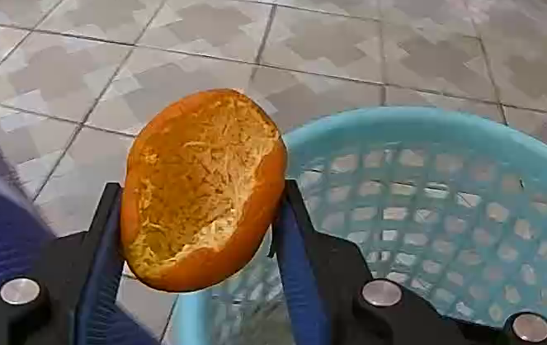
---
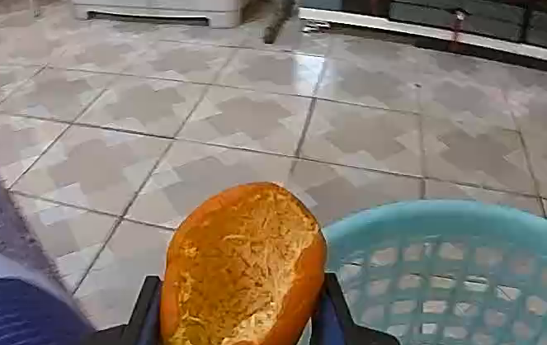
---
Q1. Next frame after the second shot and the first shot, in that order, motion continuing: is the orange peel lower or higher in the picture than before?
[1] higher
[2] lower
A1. 1

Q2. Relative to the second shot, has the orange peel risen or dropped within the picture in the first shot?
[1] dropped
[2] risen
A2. 2

